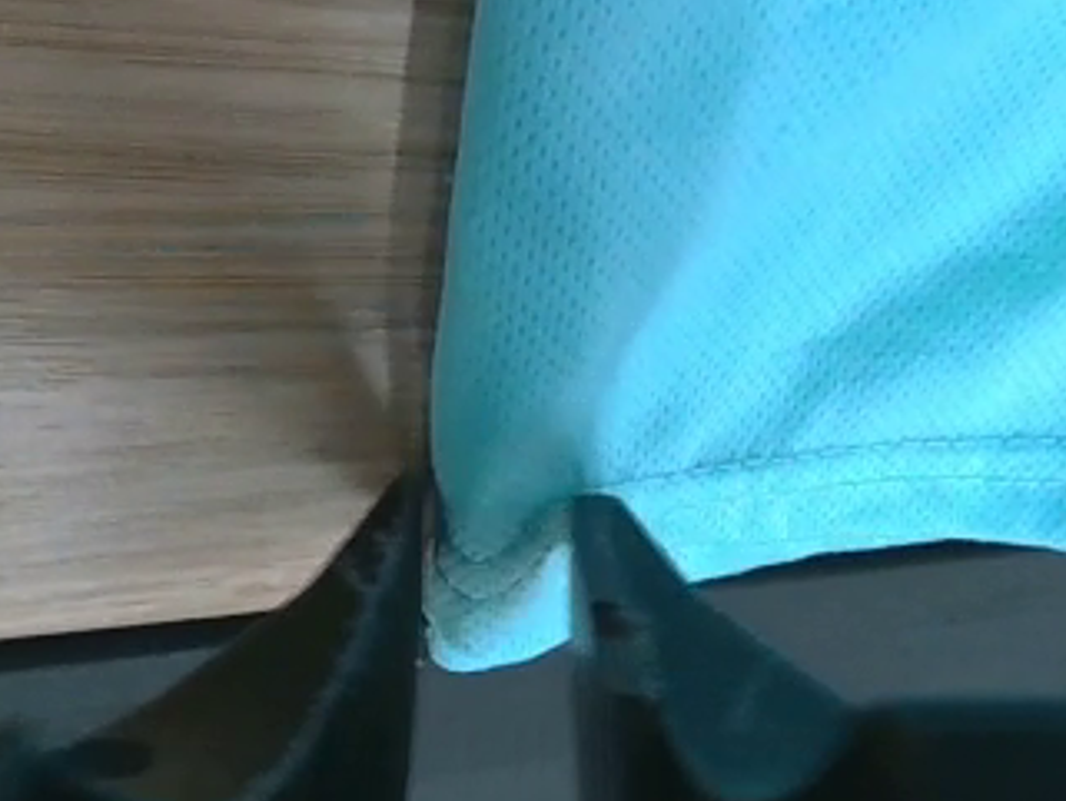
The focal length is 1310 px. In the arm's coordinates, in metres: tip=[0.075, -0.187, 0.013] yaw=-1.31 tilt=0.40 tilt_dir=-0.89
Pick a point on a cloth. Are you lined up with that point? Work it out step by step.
Cloth: pixel (1027, 117)
Where the gripper would land: (496, 507)
Gap right in the image ≈ 0.066 m
Gap up in the image ≈ 0.037 m
Image right, in the arm's axes = (cos(yaw), sin(yaw)) = (cos(-1.31), sin(-1.31)) = (0.258, -0.966)
Image up, in the arm's axes = (-sin(yaw), cos(yaw)) = (0.966, 0.258)
Move = gap right · image right + gap up · image up = 0.066 · (0.258, -0.966) + 0.037 · (0.966, 0.258) = (0.053, -0.054) m
New position = tip + move = (0.075, -0.187) + (0.053, -0.054) = (0.128, -0.241) m
Length of the move = √(0.053² + (-0.054)²) = 0.076 m
Lined up (within 0.02 m)? 0.076 ≥ 0.02, so no
